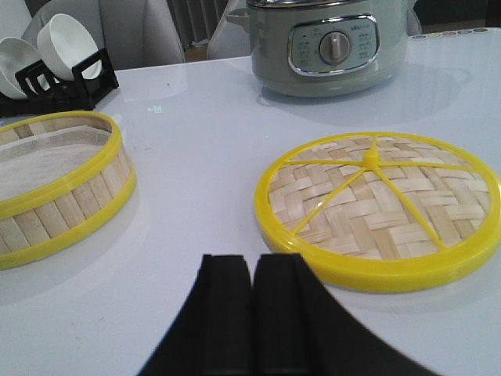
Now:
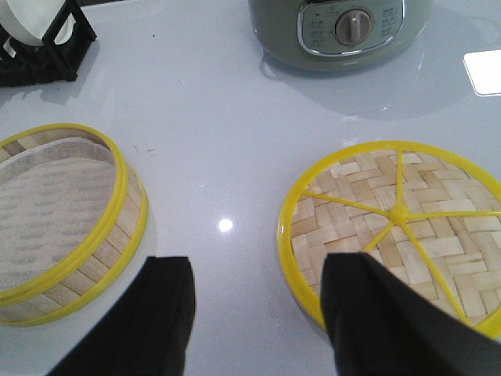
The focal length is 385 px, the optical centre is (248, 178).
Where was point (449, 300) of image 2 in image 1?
[421, 225]
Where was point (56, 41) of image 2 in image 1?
[84, 76]
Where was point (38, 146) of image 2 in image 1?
[46, 133]
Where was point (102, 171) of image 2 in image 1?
[98, 151]
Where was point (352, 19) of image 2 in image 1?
[333, 40]
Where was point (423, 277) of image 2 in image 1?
[394, 207]
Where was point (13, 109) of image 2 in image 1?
hidden
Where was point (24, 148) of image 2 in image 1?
[33, 133]
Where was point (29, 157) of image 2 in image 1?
[35, 143]
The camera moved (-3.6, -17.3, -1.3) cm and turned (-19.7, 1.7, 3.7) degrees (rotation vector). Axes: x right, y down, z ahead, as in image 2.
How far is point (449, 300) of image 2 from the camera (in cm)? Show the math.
In image 1: (421, 225)
Lens distortion: small
Corrected for the turn = (421, 225) rotated by (19.7, -1.7, -3.7) degrees = (409, 80)
Shift in y = 80 - 300 = -220 px
Pixels from centre = 80 - 178 = -98 px
Depth = (focal length · move down - pixels from centre · move ahead) / shift = (385 · (-17.3) - (-98) · (-1.3)) / (-220) = (-6660.5 - 127.4) / (-220) = -6787.9 / (-220) = 30.9 cm
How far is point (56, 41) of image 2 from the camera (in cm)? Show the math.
In image 1: (84, 76)
Lens distortion: small
Corrected for the turn = (84, 76) rotated by (19.7, -1.7, -3.7) degrees = (29, -76)
Shift in y = -76 - 41 = -117 px
Pixels from centre = -76 - 178 = -254 px
Depth = (focal length · move down - pixels from centre · move ahead) / shift = (385 · (-17.3) - (-254) · (-1.3)) / (-117) = (-6660.5 - 330.2) / (-117) = -6990.7 / (-117) = 59.7 cm
